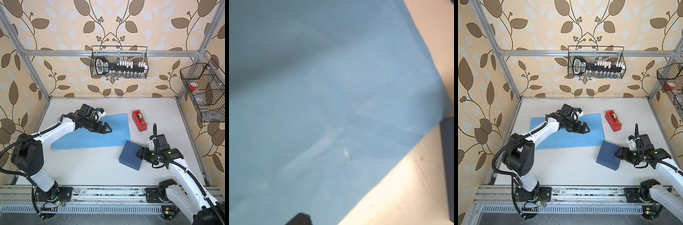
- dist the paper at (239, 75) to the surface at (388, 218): 0.184 m
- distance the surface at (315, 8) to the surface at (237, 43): 0.067 m
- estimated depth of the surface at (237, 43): 0.200 m
